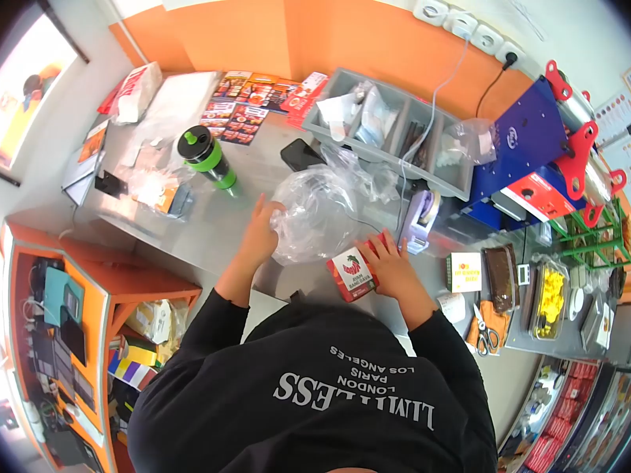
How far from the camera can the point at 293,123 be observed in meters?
0.693

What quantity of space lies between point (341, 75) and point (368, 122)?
224mm

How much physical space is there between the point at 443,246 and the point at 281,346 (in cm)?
96.8

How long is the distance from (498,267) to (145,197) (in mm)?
1085

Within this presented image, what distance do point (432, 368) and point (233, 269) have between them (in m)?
0.364

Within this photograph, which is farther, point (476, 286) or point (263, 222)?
point (476, 286)

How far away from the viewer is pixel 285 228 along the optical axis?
58.3cm

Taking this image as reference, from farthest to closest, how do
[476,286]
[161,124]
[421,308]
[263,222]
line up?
1. [161,124]
2. [476,286]
3. [263,222]
4. [421,308]

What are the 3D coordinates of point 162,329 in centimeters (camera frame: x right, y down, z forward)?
(-81.2, 48.7, 102.6)

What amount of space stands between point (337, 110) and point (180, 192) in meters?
0.493

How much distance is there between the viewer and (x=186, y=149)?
0.453 meters

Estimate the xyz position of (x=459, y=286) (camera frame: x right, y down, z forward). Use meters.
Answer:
(0.383, 0.132, 0.553)

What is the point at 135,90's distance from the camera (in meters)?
0.587

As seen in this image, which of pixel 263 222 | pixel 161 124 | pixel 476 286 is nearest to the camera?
pixel 263 222

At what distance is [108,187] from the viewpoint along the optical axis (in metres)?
0.611

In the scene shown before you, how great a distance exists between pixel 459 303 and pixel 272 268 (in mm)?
569

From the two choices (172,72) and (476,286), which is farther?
(172,72)

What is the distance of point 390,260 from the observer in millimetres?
514

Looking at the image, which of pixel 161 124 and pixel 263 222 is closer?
pixel 263 222

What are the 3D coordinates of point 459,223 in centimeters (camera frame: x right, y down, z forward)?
(48.3, -4.4, 70.8)

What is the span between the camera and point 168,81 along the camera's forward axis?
69.4cm

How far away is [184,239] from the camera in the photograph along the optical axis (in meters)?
1.629

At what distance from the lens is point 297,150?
2.244ft
